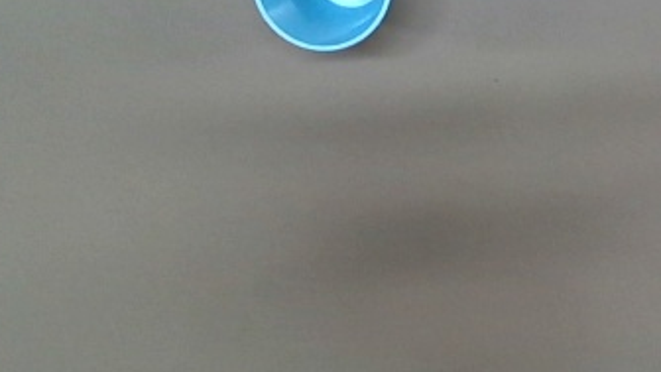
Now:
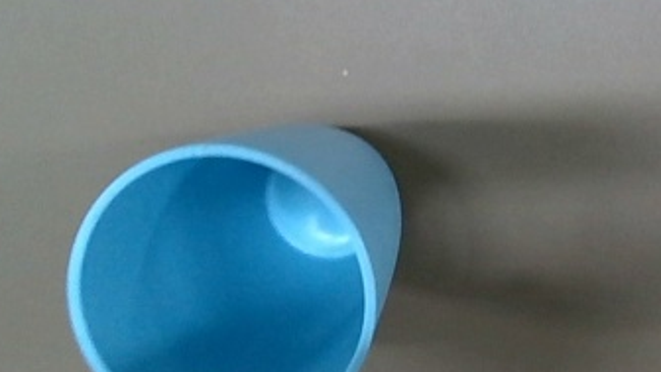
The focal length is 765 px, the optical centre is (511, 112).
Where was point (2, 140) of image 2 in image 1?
out of view
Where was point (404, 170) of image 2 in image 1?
out of view
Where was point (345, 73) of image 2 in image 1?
out of view
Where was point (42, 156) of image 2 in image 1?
out of view
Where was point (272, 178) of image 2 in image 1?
out of view
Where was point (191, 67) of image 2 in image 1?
out of view
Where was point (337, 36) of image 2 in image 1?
out of view
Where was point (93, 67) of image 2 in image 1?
out of view
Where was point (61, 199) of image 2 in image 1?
out of view
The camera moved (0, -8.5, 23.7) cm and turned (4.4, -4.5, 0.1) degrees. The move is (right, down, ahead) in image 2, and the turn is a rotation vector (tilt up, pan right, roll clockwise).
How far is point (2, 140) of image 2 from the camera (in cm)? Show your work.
Same point in image 1: out of view, so can't triangulate
Estimated depth ≈ 28.8 cm
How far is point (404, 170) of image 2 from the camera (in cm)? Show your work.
Same point in image 1: out of view, so can't triangulate
Estimated depth ≈ 28.9 cm
